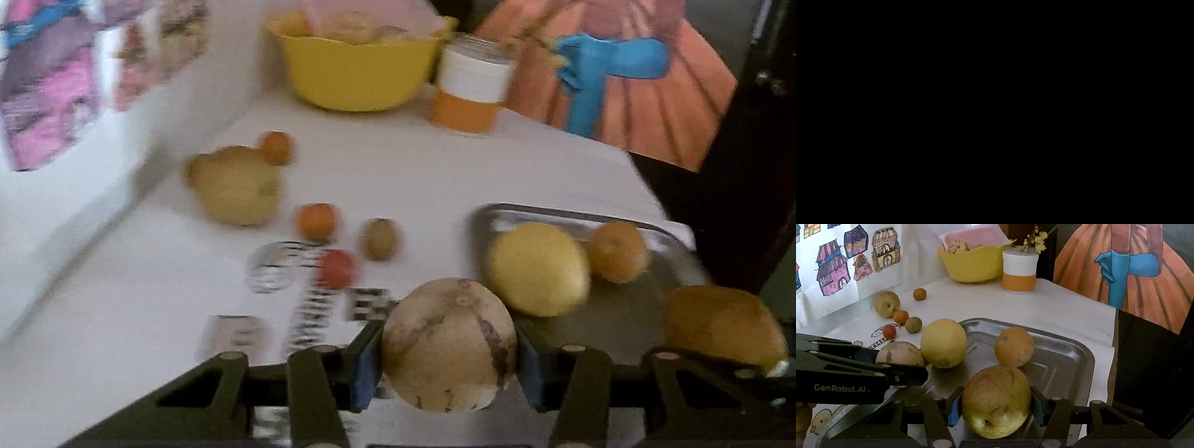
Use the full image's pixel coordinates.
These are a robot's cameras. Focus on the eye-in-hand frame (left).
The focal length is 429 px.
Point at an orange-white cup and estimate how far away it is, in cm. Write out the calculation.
Position in the image: (472, 91)
Endpoints: (437, 75), (503, 95)
Apparent size = sqrt((503 - 437)**2 + (95 - 75)**2) = 69 px
Real size ~ 7.9 cm
Depth = focal length * real size / apparent size = 429 * 7.9 / 69 = 49.1 cm
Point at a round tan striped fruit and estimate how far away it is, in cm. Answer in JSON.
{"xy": [450, 344], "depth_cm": 12.5}
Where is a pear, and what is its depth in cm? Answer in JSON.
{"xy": [721, 331], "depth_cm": 14.4}
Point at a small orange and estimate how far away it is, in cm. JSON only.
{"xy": [618, 251], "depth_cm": 29.0}
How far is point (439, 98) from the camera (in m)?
0.472
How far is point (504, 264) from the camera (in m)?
0.249
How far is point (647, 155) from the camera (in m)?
0.869
